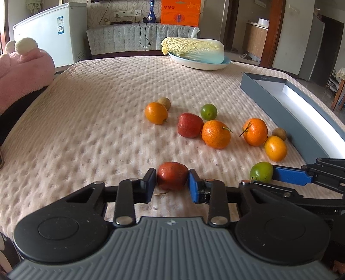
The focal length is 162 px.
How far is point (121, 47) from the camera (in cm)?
151.1
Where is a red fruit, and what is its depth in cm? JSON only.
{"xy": [172, 178], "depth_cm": 14.1}
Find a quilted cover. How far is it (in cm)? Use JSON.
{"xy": [97, 121], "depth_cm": 23.4}
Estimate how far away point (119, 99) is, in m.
0.28
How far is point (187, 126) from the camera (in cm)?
20.4
